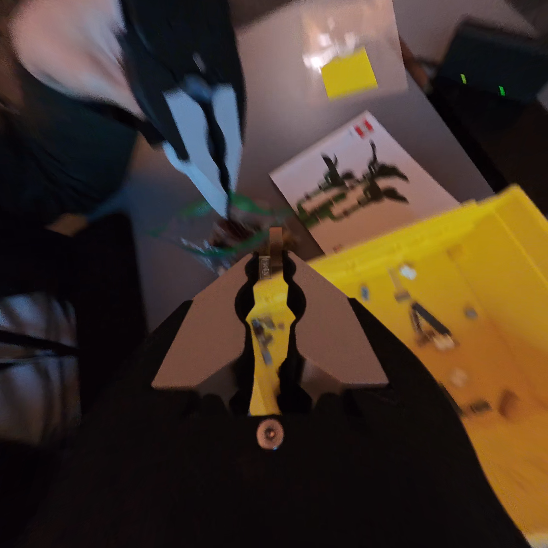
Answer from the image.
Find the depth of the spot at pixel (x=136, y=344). It's about 30.6 centimetres away.
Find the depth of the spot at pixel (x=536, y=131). It's about 30.1 centimetres away.
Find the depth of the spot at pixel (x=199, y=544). It's about 3.7 centimetres away.
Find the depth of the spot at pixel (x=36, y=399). It's about 28.9 centimetres away.
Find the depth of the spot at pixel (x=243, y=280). It's about 10.7 centimetres away.
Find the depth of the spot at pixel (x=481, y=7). It's about 36.2 centimetres away.
